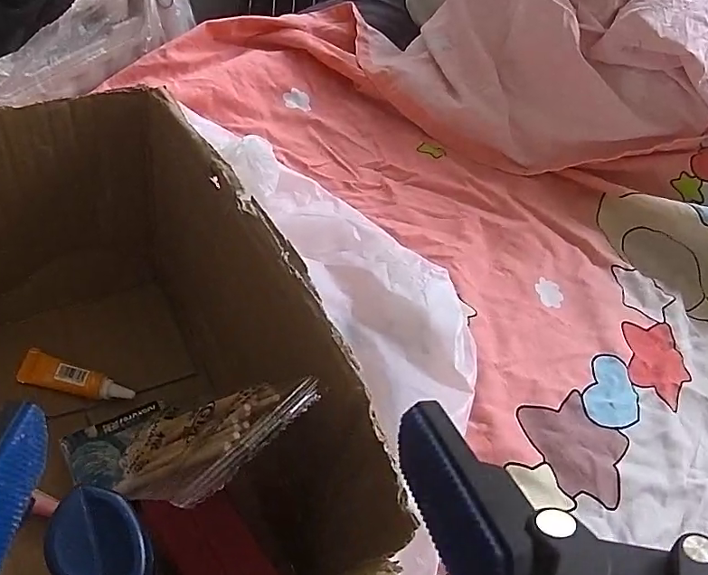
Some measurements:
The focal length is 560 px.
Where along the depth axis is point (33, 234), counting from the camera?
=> 29 cm.
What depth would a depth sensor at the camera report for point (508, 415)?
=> 36 cm.
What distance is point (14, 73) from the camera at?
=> 36 cm.
